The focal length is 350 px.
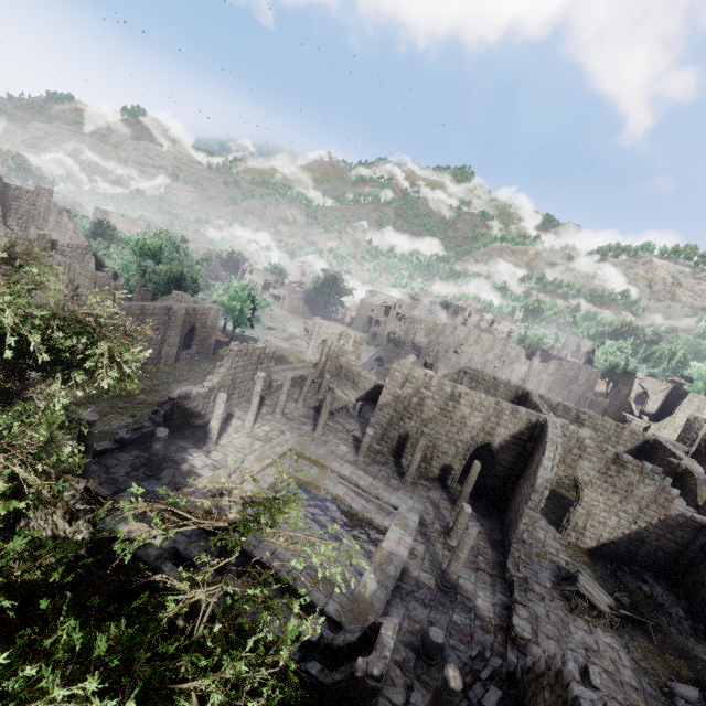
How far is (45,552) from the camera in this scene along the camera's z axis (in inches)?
139

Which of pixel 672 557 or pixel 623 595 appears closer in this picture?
pixel 623 595

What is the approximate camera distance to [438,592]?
15.2 metres

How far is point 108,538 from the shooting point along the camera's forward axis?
25.8 ft

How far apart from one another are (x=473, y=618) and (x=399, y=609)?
328cm

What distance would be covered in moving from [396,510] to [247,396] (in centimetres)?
1342

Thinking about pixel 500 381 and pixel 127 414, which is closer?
pixel 127 414

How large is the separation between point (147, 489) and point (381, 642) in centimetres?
1376

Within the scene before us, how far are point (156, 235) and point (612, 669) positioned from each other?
61612 millimetres

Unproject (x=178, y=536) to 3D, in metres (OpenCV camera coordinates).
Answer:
(-6.88, 7.22, 13.88)

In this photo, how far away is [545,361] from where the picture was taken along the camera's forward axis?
73.2 m

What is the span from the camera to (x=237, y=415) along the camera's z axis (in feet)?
80.5

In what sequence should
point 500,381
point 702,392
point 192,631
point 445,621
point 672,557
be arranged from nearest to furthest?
point 192,631 → point 445,621 → point 672,557 → point 500,381 → point 702,392

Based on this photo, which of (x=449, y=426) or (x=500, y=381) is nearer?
(x=449, y=426)

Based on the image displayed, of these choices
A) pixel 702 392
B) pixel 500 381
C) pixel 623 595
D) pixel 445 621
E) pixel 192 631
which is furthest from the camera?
pixel 702 392

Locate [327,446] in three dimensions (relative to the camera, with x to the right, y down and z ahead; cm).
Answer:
(-179, 644, 2441)

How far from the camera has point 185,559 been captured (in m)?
7.82

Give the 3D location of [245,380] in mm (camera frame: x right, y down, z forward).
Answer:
(-7736, 1944, 25391)

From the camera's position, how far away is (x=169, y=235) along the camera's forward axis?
2030 inches

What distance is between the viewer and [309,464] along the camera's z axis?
2203 centimetres

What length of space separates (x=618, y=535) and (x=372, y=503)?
1522cm

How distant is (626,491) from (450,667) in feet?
60.7

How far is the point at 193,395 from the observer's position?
2080 cm
